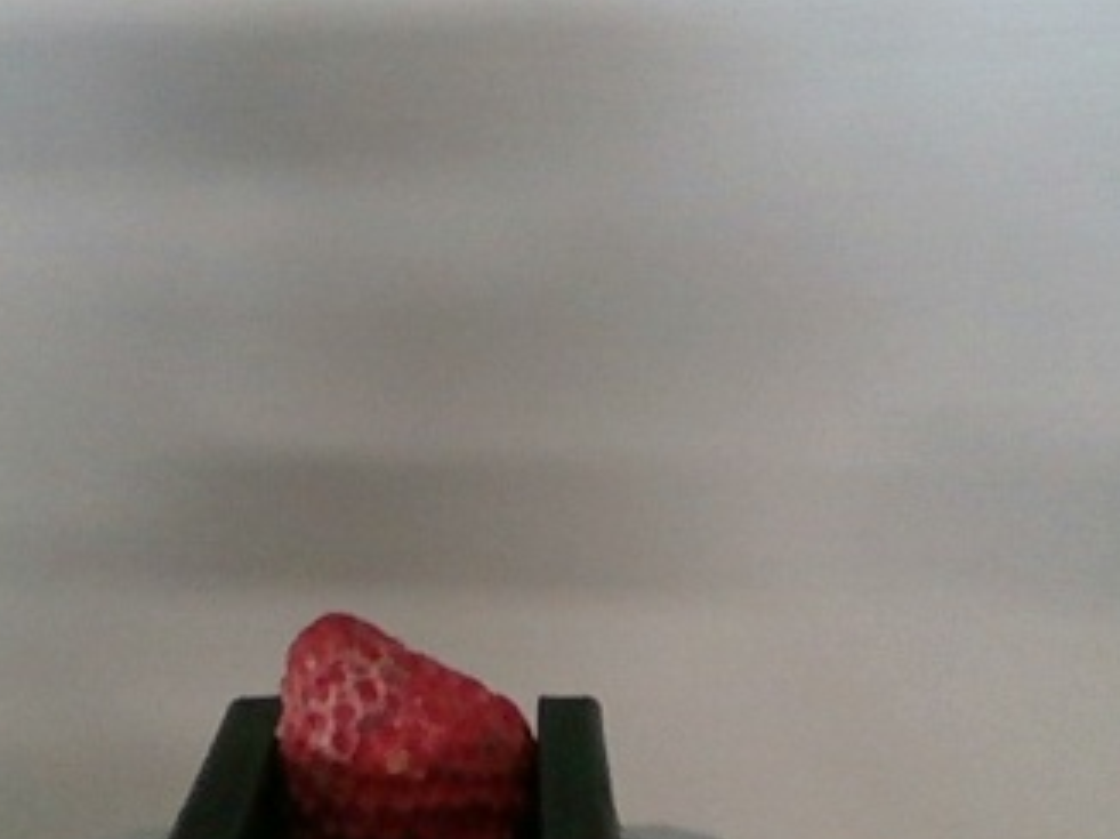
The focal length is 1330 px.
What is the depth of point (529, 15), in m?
0.250
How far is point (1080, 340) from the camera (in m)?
0.247
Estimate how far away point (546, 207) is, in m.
0.257
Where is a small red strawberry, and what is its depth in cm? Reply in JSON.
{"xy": [405, 761], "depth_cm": 13.9}
